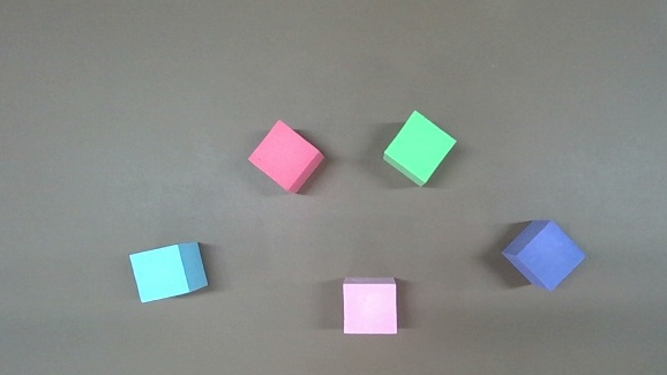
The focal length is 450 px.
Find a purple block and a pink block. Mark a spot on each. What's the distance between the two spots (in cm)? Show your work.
Purple block: at (545, 255), depth ≈ 52.4 cm
Pink block: at (285, 157), depth ≈ 51.7 cm
Difference in the image plane ≈ 32.4 cm
Depth difference = 52.4 - 51.7 = 0.7 cm
Distance = √(difference in the image plane² + depth difference²) = √(32.4² + 0.7²) = 32.4 cm
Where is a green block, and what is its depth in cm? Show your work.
Pixel: (417, 151)
Edges: (401, 172), (436, 125)
Size in pixels = √((436 - 401)² + (172 - 125)²) = 59 px
True size ≈ 6.7 cm
Depth = focal length · true size / size in pixels = 450 · 6.7 / 59 = 51.1 cm
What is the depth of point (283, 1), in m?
0.56
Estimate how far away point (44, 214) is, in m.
0.58
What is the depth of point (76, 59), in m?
0.56
